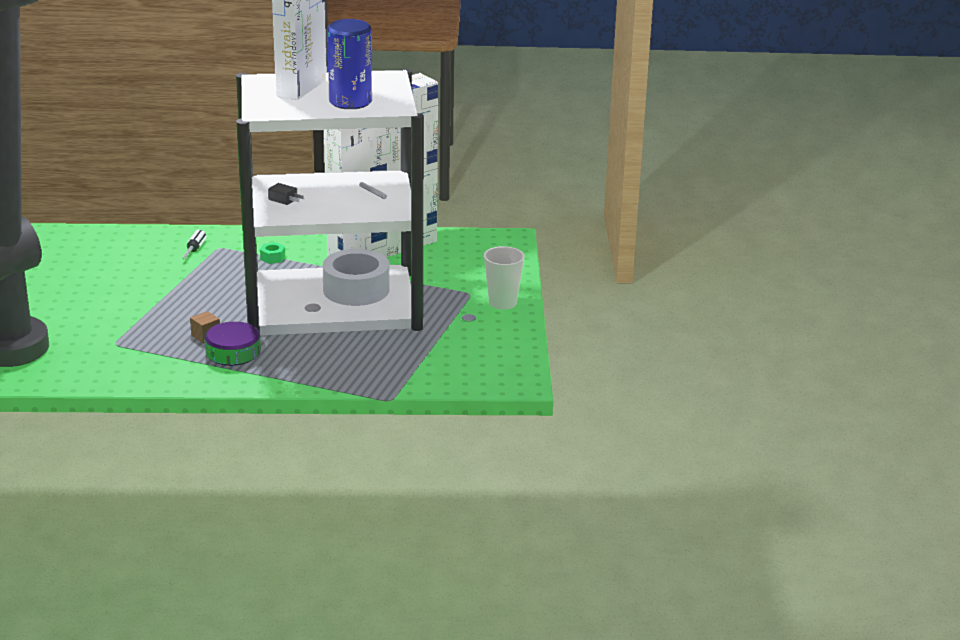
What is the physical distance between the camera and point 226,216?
13.725 ft

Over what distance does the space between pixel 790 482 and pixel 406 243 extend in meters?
1.104

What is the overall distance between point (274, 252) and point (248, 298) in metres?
0.264

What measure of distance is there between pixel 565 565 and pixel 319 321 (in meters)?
0.827

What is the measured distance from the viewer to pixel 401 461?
137.90 inches

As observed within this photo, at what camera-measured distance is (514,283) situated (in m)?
2.729

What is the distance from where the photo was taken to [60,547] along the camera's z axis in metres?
3.224

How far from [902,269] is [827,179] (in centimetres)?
55.9

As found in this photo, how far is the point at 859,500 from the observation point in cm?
341.2

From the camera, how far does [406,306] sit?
2714mm

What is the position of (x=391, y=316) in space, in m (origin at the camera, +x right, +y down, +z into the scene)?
(-0.141, -0.006, 2.684)

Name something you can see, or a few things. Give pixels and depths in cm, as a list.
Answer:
- nut (272,253): 286.4 cm
- can (349,63): 248.5 cm

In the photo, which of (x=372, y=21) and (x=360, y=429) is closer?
(x=360, y=429)

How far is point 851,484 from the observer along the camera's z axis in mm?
3461

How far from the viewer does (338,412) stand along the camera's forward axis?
8.244ft

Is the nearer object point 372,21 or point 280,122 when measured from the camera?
point 280,122

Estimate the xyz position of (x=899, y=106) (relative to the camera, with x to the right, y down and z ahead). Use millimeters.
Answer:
(1319, -671, 5289)

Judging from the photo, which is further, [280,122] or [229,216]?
[229,216]
